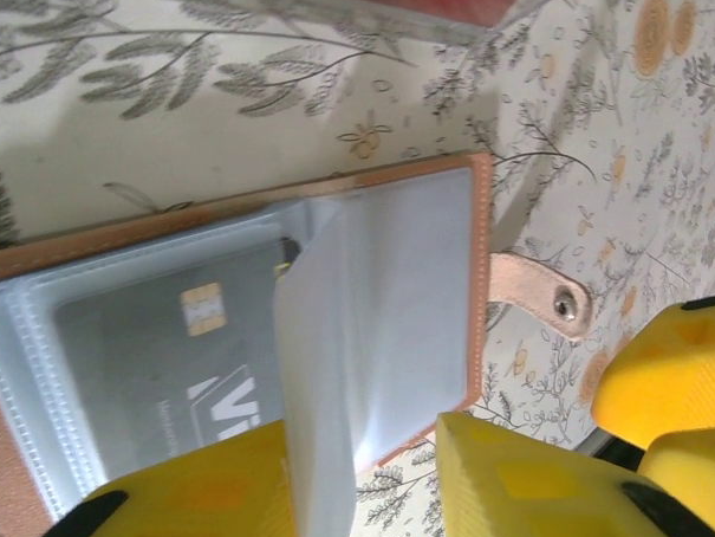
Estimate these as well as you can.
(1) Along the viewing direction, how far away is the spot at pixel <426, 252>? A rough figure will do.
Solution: 15 centimetres.
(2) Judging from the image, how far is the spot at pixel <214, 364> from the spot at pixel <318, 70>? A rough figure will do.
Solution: 8 centimetres.
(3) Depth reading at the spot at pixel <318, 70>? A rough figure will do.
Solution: 12 centimetres.
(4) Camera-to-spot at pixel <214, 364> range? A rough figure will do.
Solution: 11 centimetres.
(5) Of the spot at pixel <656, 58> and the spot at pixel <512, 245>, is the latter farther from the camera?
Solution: No.
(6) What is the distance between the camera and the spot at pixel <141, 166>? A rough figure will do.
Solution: 10 centimetres.
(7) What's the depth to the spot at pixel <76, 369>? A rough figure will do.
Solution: 9 centimetres.
